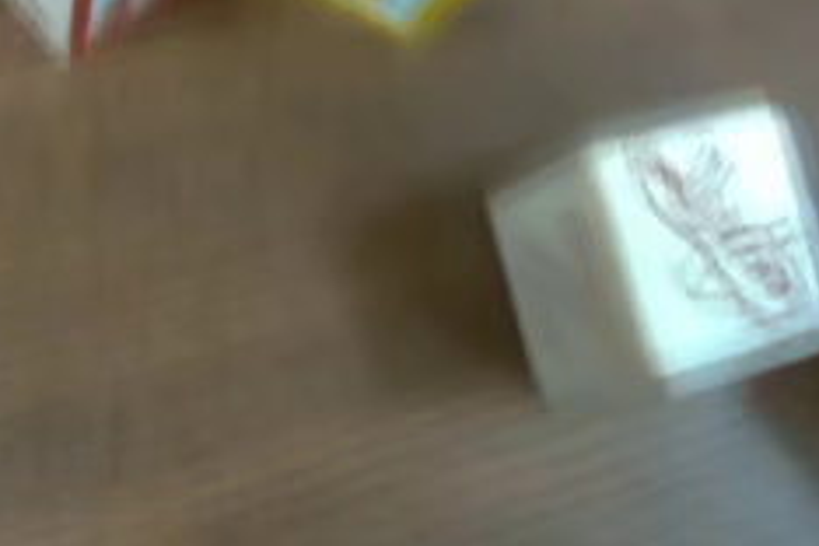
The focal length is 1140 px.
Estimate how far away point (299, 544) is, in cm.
16.4
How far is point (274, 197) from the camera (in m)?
0.168
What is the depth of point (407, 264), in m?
0.172
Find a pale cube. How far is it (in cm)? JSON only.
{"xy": [670, 267], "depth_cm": 14.7}
